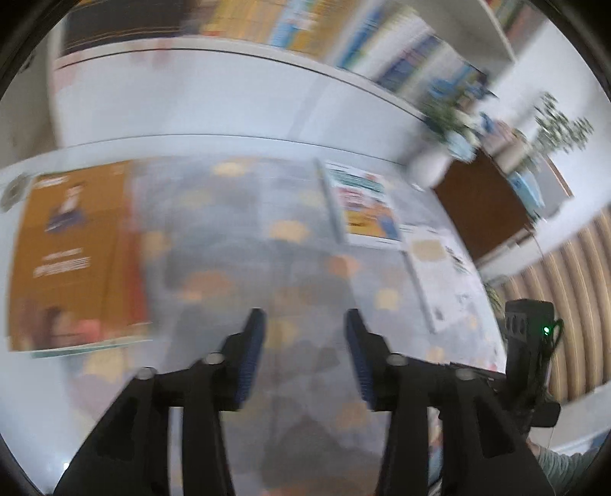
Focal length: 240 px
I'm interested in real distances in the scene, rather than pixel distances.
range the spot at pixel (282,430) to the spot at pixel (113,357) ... 7 in
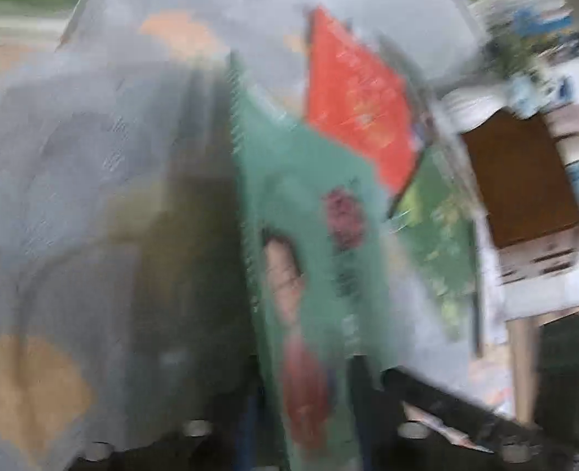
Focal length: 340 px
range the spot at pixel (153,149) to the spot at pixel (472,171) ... 30 in
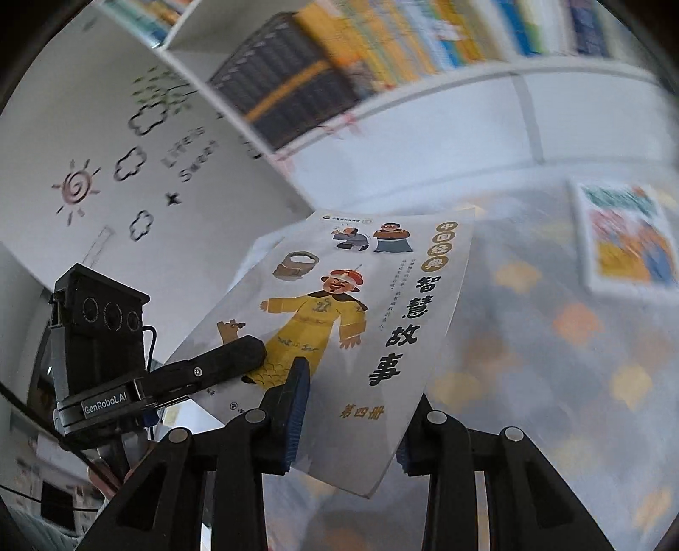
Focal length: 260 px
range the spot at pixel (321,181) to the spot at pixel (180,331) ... 50 in
